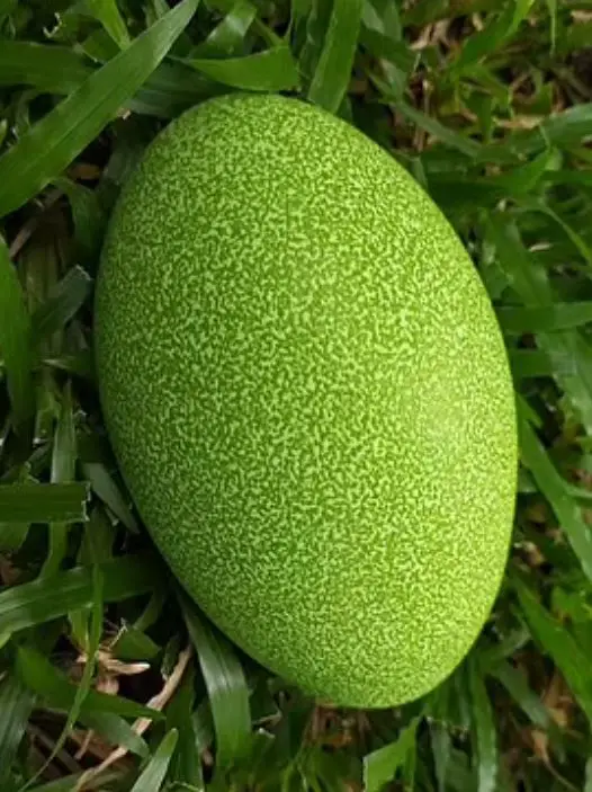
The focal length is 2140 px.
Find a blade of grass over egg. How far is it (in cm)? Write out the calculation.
Position in the image: (220, 685)
Edges: (181, 593), (240, 755)
Apparent size = sqrt((240 - 181)^2 + (755 - 593)^2) = 172 px
Real size: about 3.9 cm
Distance = focal length * real size / apparent size = 2140 * 3.9 / 172 = 48.5 cm
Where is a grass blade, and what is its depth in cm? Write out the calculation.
Position in the image: (61, 477)
Edges: (52, 574), (68, 384)
Apparent size = sqrt((68 - 52)^2 + (574 - 384)^2) = 191 px
Real size: about 4.0 cm
Distance = focal length * real size / apparent size = 2140 * 4.0 / 191 = 44.8 cm
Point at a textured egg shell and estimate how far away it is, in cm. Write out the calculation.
Position in the image: (307, 398)
Edges: (217, 100), (402, 700)
Apparent size = sqrt((402 - 217)^2 + (700 - 100)^2) = 628 px
Real size: about 13.0 cm
Distance = focal length * real size / apparent size = 2140 * 13.0 / 628 = 44.3 cm
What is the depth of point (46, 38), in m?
0.47
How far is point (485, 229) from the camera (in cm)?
51.9
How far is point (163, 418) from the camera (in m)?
0.44
